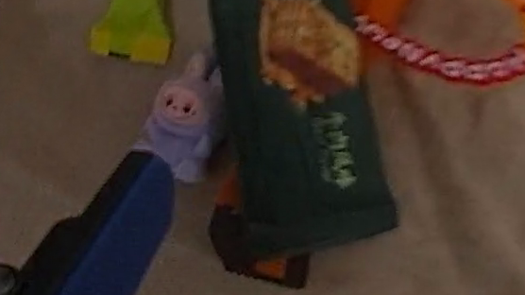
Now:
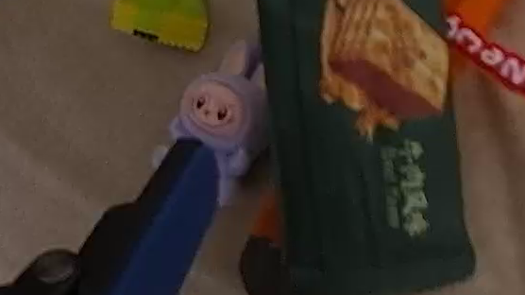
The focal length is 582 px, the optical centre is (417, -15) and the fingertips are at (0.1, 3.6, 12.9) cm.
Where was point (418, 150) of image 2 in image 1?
[341, 119]
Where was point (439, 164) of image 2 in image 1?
[359, 130]
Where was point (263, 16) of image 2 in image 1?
[216, 27]
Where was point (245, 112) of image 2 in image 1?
[205, 107]
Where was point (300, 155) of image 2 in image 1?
[251, 133]
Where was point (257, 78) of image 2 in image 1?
[214, 79]
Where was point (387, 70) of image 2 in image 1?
[312, 57]
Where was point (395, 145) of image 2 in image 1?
[323, 116]
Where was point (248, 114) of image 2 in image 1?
[208, 108]
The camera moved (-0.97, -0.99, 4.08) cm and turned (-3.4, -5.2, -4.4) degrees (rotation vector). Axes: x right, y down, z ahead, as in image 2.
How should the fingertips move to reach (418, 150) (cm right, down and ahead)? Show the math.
Same point in image 1: (341, 119)
Lens distortion: small
With the camera's turn undone = (341, 119) rotated by (3.4, 5.2, 4.4) degrees = (386, 78)
Shift in y = 78 - 150 = -72 px
Pixels from centre = 78 - (-15) = 93 px
Depth = (focal length · move down - pixels from centre · move ahead) / shift = (582 · (-0.99) - 93 · 4.08) / (-72) = (-576.18 - 379.44) / (-72) = -955.62 / (-72) = 13.3 cm
Right of the camera = (x - centre x) · depth / focal length = (418 - 417) · 13.3 / 582 = 0.0 cm
Down from the camera = (y - centre y) · depth / focal length = (150 - (-15)) · 13.3 / 582 = 3.8 cm
Offset = (right, down, depth) - fingertips = (0.0, 3.8, 13.3) - (0.1, 3.6, 12.9) = (-0.1, 0.2, 0.4) cm
Between the fingers? yes
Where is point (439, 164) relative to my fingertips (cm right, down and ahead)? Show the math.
Same point in image 1: (359, 130)
Lens distortion: small
With the camera's turn undone = (359, 130) rotated by (3.4, 5.2, 4.4) degrees = (403, 90)
Shift in y = 90 - 164 = -74 px
Pixels from centre = 90 - (-15) = 105 px
Depth = (focal length · move down - pixels from centre · move ahead) / shift = (582 · (-0.99) - 105 · 4.08) / (-74) = (-576.18 - 428.4) / (-74) = -1004.58 / (-74) = 13.6 cm
Right of the camera = (x - centre x) · depth / focal length = (439 - 417) · 13.6 / 582 = 0.5 cm
Down from the camera = (y - centre y) · depth / focal length = (164 - (-15)) · 13.6 / 582 = 4.2 cm
Offset = (right, down, depth) - fingertips = (0.5, 4.2, 13.6) - (0.1, 3.6, 12.9) = (0.4, 0.6, 0.7) cm
Between the fingers? yes
